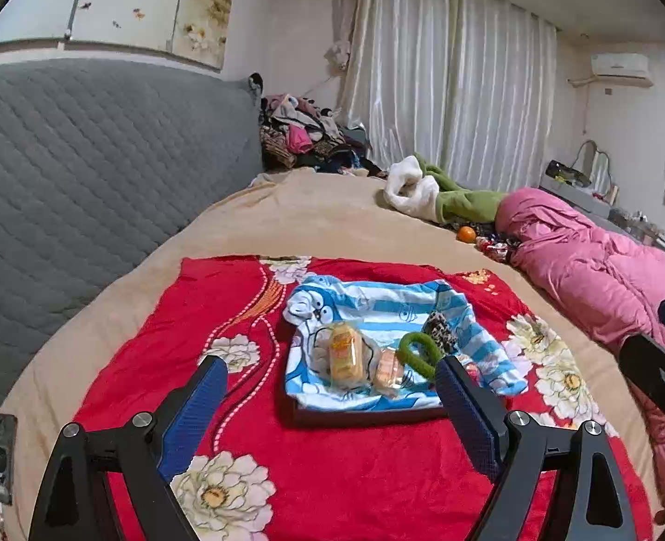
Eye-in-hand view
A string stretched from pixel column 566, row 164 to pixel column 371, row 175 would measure 242 cm.
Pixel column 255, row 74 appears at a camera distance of 171 cm.
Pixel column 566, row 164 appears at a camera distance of 229 cm.
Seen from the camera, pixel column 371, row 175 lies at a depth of 212 cm.
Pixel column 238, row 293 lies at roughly 53 cm from the camera.
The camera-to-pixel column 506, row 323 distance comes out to 51 cm.
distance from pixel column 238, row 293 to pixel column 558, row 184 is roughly 314 cm
